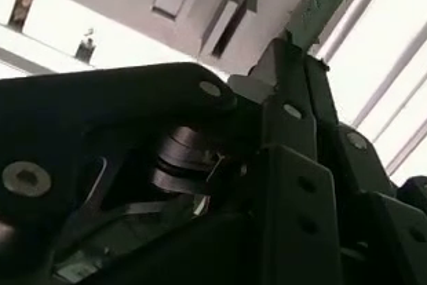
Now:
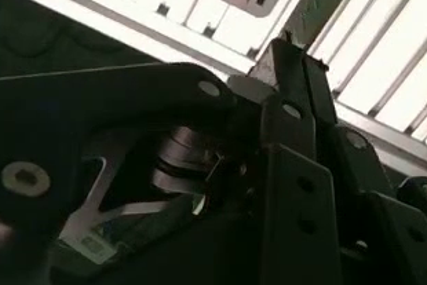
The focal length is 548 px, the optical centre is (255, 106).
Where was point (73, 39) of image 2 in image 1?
hidden
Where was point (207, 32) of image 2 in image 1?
hidden
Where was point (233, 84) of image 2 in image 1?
on the gripper
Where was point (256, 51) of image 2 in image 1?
hidden
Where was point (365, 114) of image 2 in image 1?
hidden
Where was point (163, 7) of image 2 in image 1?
hidden
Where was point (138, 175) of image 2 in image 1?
on the gripper
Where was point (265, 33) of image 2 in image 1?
hidden
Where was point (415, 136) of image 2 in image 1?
out of view
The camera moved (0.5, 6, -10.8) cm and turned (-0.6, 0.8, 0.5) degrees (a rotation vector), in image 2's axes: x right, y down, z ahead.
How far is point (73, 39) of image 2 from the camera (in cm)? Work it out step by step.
In image 1: hidden, so can't triangulate
Depth by eye ≈ 133.3 cm
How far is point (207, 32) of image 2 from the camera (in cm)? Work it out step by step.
In image 1: hidden, so can't triangulate
Depth by eye ≈ 44.1 cm
